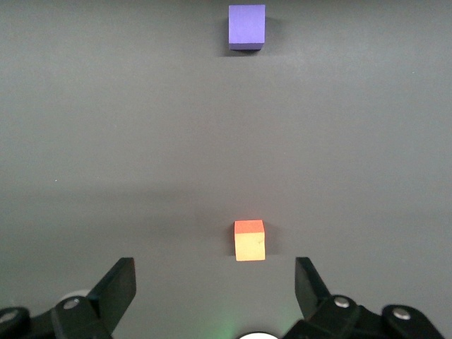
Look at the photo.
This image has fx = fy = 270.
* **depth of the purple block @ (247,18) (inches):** 18
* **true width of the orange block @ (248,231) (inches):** 2
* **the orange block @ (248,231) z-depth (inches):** 22
